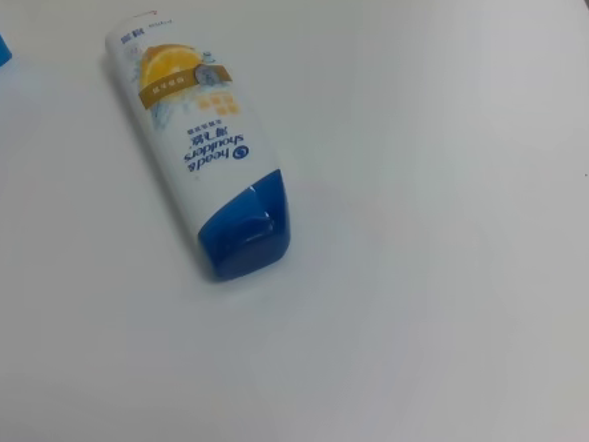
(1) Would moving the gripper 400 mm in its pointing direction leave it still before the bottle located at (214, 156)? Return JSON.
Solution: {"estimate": false}
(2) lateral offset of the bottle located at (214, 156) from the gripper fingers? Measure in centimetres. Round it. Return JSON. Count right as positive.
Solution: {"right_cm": -4}
